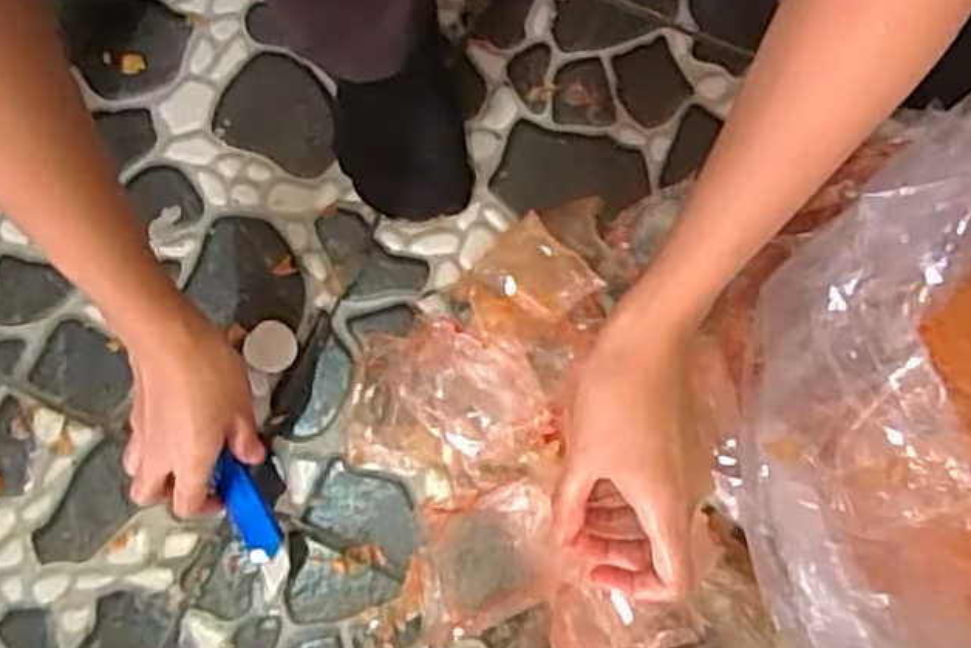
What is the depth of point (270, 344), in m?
0.58
